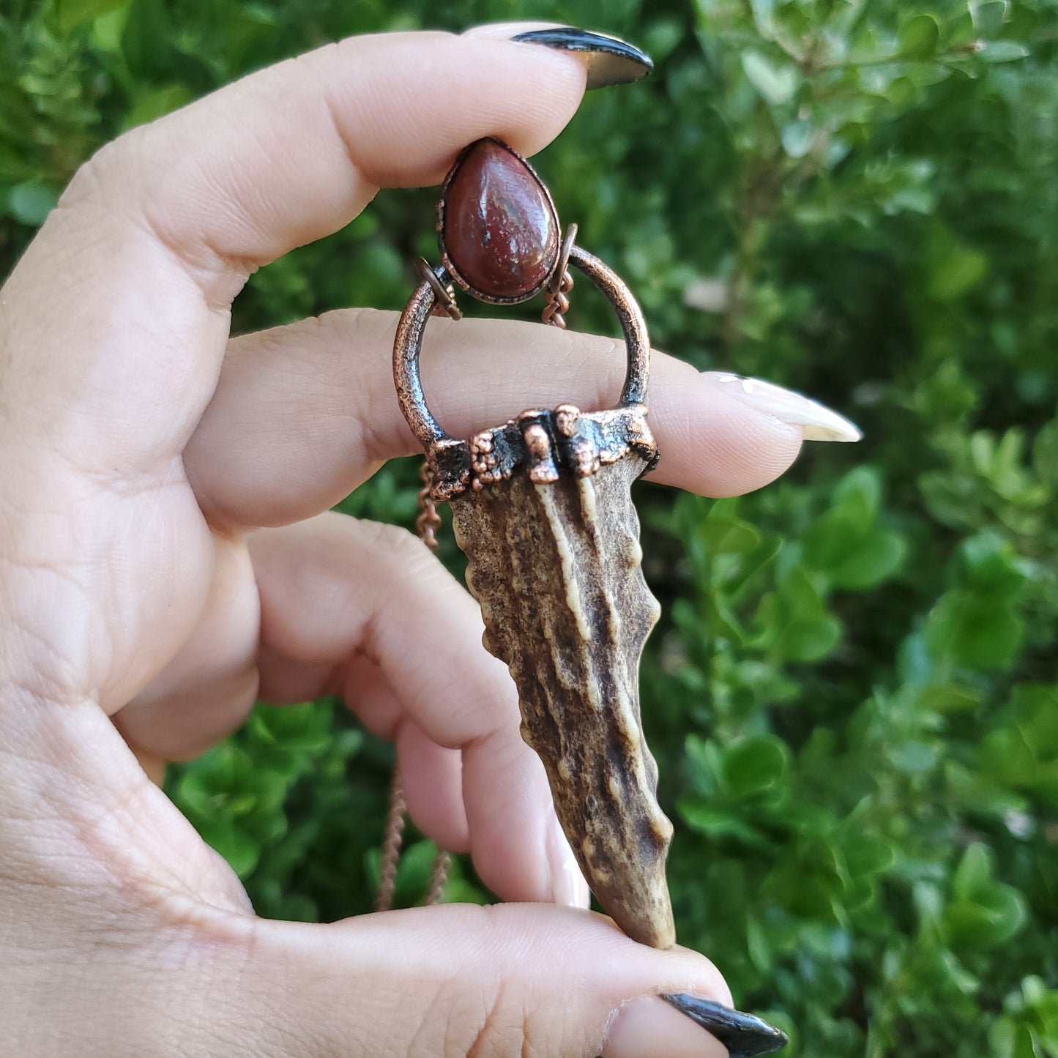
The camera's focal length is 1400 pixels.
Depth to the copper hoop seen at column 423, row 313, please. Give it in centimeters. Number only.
14.9
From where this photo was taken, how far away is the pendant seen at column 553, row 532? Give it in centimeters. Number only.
13.9
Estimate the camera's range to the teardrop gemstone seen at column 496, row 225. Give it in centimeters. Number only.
14.1
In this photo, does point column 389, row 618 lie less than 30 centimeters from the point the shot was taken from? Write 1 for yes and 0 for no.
1
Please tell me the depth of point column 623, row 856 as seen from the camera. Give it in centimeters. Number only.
14.2
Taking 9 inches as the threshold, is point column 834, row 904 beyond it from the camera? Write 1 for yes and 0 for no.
0
